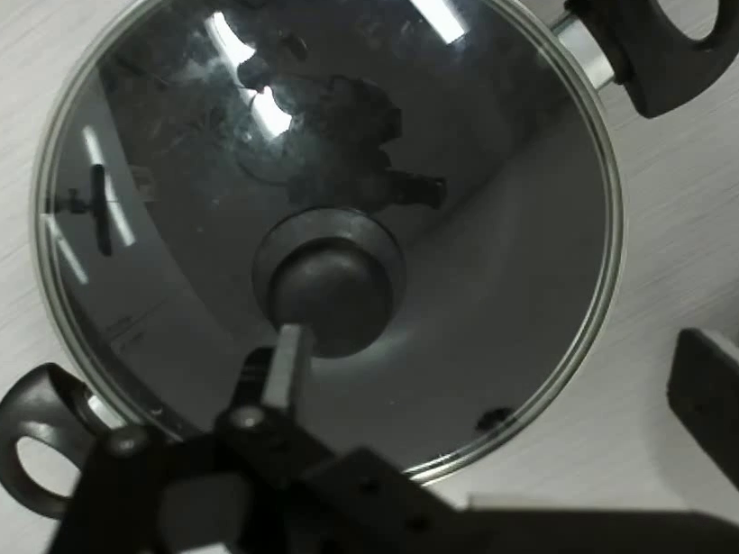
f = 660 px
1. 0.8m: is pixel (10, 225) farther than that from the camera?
No.
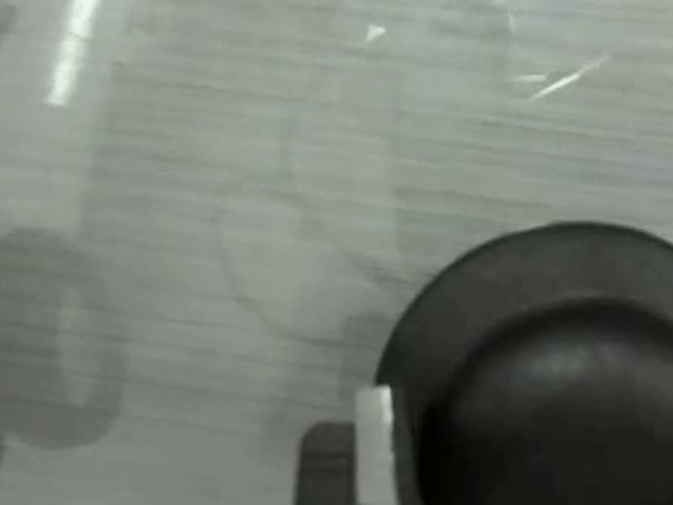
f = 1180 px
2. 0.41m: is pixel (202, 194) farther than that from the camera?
No.
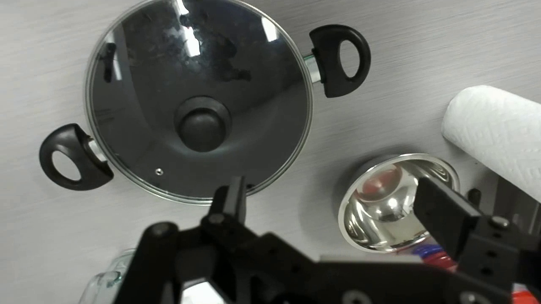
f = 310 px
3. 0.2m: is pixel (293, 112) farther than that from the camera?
Yes.
